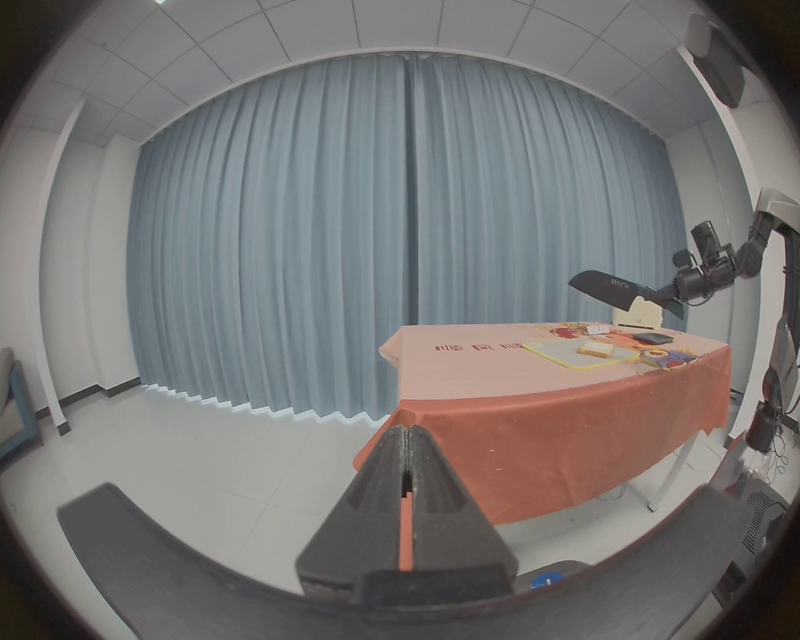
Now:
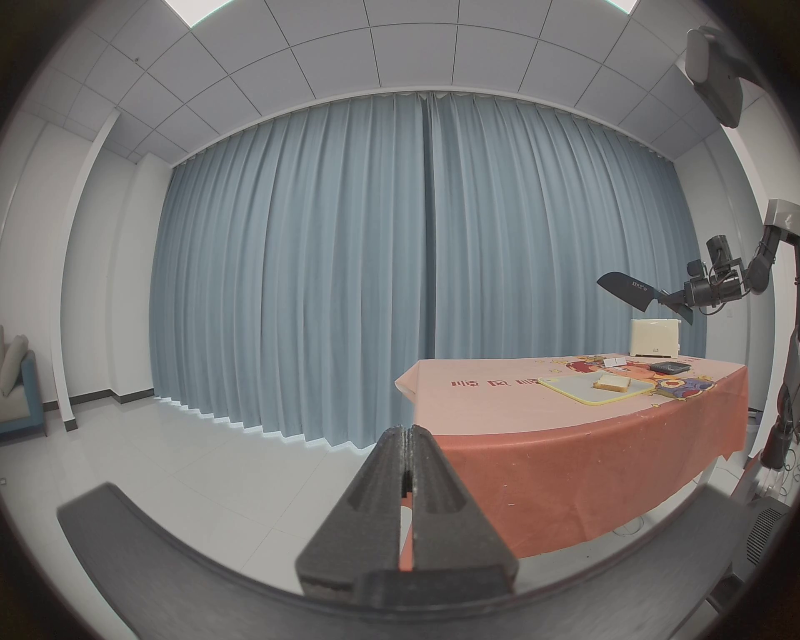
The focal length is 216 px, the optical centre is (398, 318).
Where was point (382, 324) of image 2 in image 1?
[364, 293]
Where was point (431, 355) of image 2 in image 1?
[415, 322]
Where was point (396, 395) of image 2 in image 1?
[380, 363]
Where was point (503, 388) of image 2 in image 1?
[488, 352]
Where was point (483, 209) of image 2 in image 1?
[467, 174]
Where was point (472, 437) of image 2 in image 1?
[457, 401]
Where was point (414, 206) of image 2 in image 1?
[395, 170]
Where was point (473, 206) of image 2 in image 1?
[457, 171]
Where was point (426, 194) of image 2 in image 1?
[407, 158]
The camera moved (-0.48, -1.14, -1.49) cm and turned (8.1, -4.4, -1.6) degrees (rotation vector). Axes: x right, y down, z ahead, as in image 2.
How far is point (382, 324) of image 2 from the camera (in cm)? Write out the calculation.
In image 1: (364, 293)
Lens distortion: small
Without the rotation = (364, 293) rotated by (-8.1, 4.4, 1.6) degrees = (381, 323)
Parallax in x = 381 − 382 = -1 px, too small to triangulate
Depth by eye ≈ 134.8 cm
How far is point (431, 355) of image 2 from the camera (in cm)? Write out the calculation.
In image 1: (415, 322)
Lens distortion: small
Without the rotation = (415, 322) rotated by (-8.1, 4.4, 1.6) degrees = (432, 354)
Parallax in x = 432 − 431 = 1 px, too small to triangulate
Depth by eye ≈ 132.8 cm
